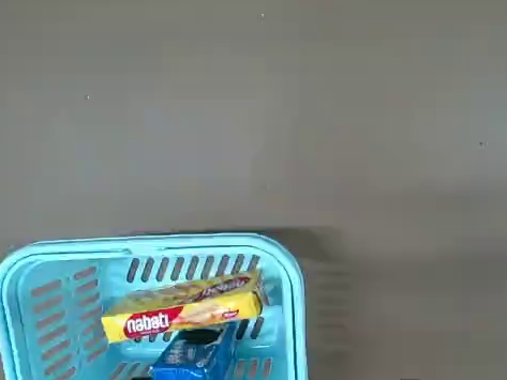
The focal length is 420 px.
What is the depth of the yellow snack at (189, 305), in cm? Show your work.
Actual size ≈ 20.5 cm
Opposite edges: (101, 321), (263, 292)
Size in the image = √((263 - 101)² + (321 - 292)²) = 165 px
Depth = focal length × actual size / size in the image = 420 × 20.5 / 165 = 52.2 cm
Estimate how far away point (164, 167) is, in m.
0.573
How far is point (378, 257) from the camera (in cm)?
59.2
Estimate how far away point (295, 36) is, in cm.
53.9
